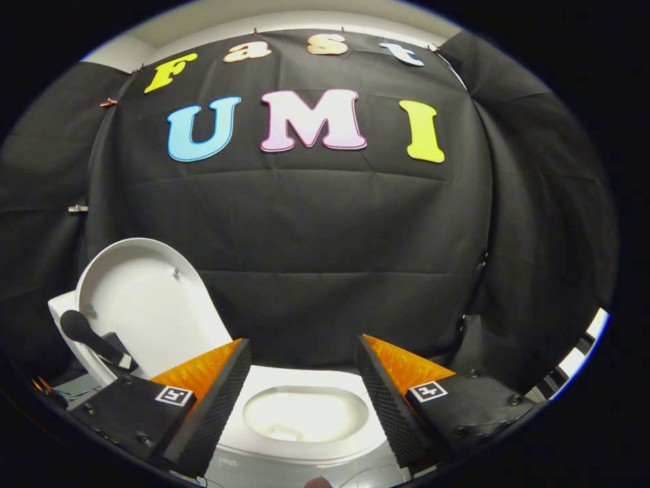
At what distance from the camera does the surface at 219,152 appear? 25.5 in
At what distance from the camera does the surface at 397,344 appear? 31.9 in
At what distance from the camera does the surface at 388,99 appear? 25.5 in
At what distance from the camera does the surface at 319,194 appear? 27.4 in
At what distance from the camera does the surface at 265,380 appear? 15.3 in
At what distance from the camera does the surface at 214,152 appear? 25.4 in
